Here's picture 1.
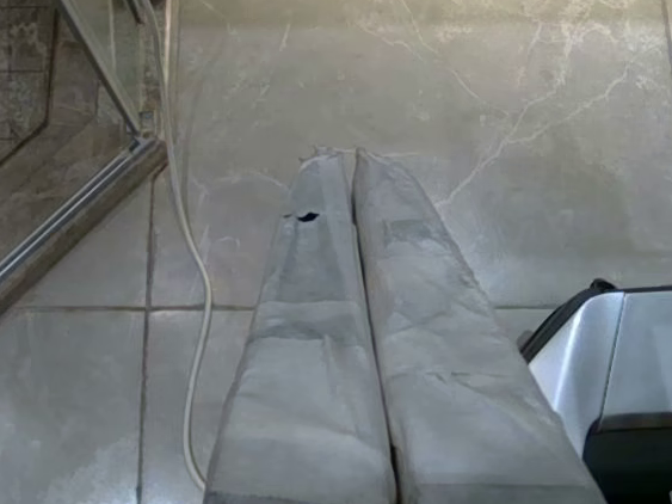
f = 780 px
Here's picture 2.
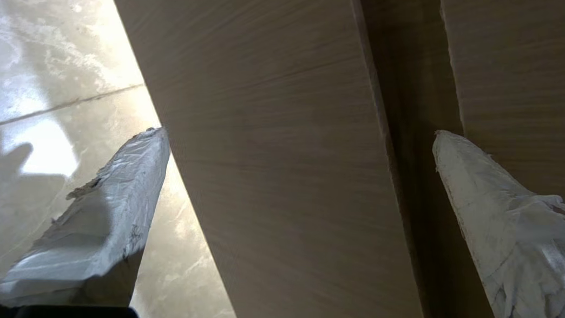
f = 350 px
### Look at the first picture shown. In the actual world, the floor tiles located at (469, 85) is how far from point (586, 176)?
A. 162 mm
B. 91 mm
A.

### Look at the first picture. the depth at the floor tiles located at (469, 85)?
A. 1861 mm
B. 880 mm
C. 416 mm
B.

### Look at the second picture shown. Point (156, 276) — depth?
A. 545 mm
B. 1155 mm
A.

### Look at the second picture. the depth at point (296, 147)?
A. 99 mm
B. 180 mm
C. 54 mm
B.

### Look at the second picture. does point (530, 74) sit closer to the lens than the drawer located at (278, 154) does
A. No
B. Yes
B.

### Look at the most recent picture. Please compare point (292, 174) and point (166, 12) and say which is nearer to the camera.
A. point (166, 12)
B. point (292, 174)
B.

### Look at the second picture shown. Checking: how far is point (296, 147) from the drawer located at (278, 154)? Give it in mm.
17 mm.

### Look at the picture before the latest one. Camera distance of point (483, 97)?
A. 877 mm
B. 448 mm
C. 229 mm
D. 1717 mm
A.

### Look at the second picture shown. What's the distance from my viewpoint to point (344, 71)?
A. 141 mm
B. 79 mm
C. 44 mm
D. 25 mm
A.

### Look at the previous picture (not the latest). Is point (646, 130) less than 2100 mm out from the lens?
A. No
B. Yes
B.

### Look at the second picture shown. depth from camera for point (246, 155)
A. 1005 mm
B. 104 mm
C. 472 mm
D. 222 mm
D.

